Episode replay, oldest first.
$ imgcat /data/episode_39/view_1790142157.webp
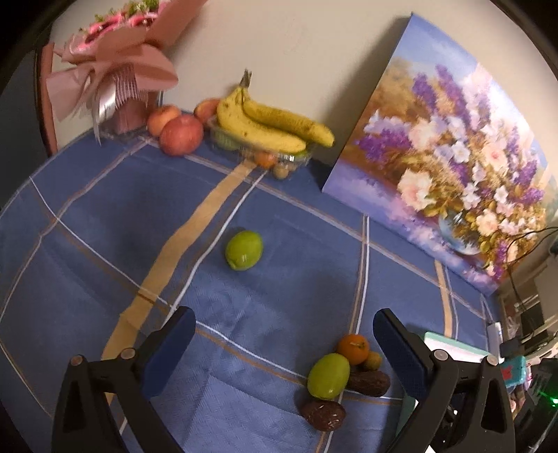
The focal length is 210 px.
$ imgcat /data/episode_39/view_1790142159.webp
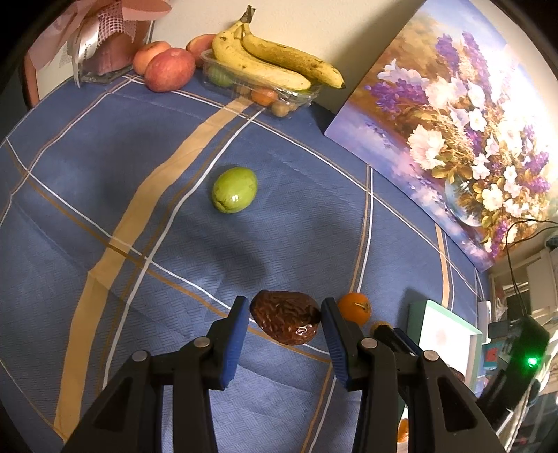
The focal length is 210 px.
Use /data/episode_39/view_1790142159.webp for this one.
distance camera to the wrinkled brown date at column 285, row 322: 4.5 inches
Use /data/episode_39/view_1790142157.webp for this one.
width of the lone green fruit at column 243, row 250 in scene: 1.6 inches
